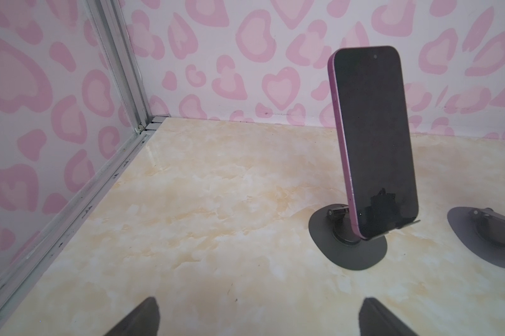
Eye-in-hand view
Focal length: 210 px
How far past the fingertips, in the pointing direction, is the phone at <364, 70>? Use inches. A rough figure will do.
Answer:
It's 5 inches.
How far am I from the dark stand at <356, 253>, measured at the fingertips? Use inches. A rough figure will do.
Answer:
Approximately 7 inches.
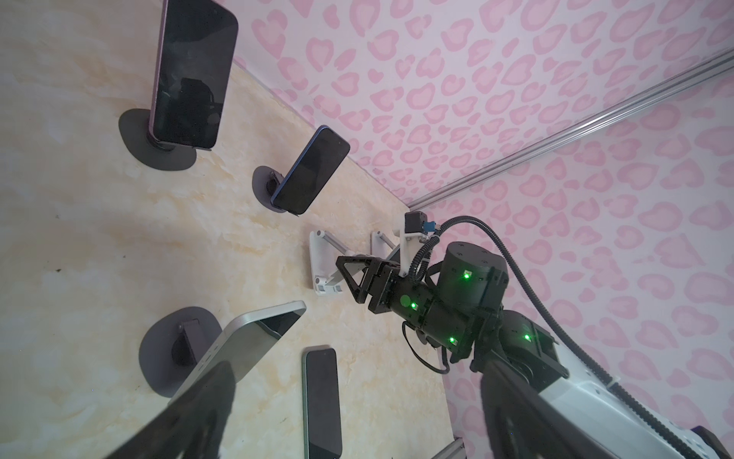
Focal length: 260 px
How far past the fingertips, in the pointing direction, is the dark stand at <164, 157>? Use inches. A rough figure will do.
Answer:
It's 11 inches.
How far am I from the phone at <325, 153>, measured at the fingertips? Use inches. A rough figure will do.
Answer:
Approximately 14 inches.
